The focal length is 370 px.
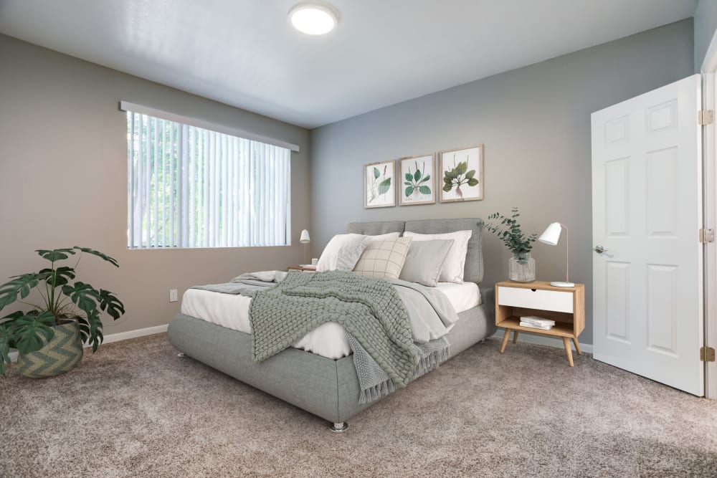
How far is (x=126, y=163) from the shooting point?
3584 mm

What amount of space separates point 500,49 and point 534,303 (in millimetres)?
2132

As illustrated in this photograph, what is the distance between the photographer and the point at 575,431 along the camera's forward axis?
72.2 inches

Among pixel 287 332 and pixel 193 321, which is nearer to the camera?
pixel 287 332

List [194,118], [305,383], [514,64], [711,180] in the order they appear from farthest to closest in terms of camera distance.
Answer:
[194,118], [514,64], [711,180], [305,383]

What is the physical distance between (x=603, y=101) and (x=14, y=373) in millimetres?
4971

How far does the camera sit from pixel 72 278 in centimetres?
284

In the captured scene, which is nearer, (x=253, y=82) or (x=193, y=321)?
(x=193, y=321)

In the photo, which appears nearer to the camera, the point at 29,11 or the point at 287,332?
the point at 287,332

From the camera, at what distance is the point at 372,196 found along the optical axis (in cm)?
464

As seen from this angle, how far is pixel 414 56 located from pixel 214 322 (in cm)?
273

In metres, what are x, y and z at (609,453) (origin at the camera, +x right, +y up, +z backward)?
(1.12, -0.95, -1.65)

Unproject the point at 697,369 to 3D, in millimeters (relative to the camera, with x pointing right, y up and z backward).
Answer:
(2082, -802, -2279)

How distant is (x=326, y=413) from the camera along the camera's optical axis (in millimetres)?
1779

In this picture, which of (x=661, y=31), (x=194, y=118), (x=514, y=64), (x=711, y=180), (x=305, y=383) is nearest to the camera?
(x=305, y=383)

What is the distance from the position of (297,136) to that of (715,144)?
14.3 ft

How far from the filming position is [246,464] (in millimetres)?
1586

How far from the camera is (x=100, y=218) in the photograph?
11.3 feet

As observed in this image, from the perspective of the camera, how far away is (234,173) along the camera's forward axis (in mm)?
4492

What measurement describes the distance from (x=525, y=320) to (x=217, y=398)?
2.32 m

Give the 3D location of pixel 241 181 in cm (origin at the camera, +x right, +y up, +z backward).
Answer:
(-143, 71, -457)

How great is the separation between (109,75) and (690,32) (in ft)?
15.8

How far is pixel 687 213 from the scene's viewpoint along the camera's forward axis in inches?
92.2
